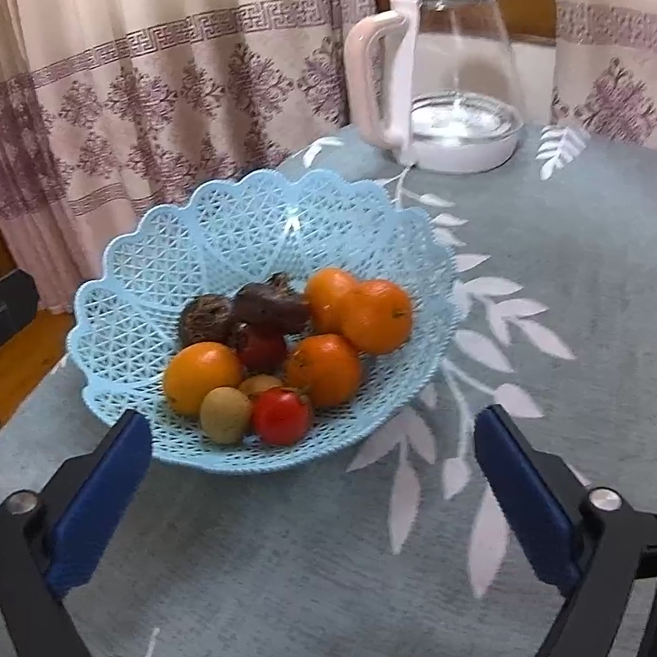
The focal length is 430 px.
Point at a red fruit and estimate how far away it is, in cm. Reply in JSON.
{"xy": [280, 414], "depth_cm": 19.1}
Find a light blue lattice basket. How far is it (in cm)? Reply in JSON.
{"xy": [176, 221], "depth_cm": 29.4}
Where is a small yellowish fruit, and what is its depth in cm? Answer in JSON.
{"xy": [224, 414], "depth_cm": 19.2}
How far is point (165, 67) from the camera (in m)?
0.69
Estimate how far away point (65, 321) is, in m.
1.49
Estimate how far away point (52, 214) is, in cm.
125.6
